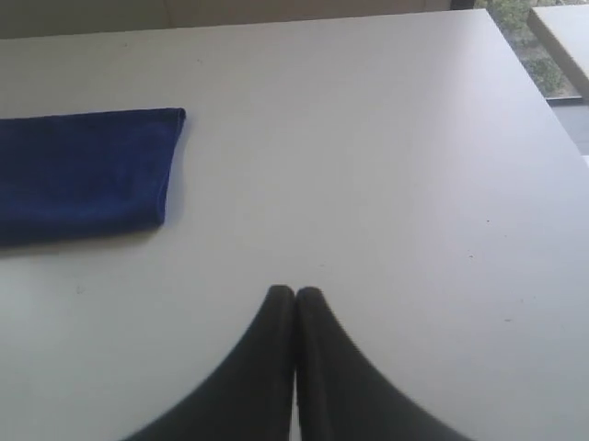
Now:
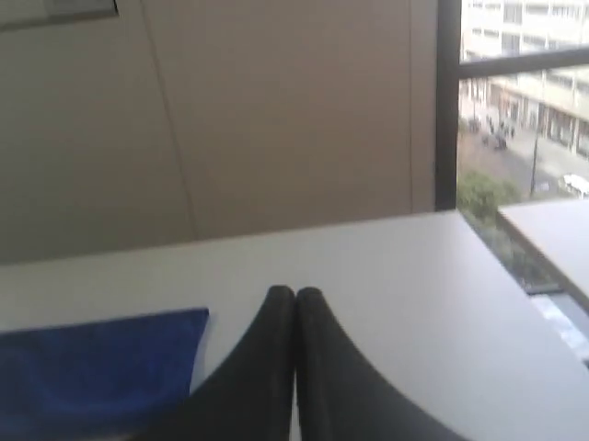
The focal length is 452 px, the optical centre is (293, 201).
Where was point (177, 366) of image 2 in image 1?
[150, 174]
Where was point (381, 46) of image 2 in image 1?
out of view
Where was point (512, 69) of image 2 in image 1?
out of view
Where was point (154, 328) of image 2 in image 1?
[121, 130]
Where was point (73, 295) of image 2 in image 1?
[23, 85]
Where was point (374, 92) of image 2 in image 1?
out of view
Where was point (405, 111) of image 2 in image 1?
out of view
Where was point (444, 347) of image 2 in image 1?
[449, 169]
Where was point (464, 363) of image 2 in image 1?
[469, 186]
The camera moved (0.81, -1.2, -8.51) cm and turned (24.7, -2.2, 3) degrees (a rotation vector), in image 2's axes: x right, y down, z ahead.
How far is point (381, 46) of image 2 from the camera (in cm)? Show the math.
Same point in image 1: out of view, so can't triangulate
Depth by eye: about 98.3 cm
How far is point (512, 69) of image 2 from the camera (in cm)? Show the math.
Same point in image 1: out of view, so can't triangulate
Depth by eye: about 107.3 cm
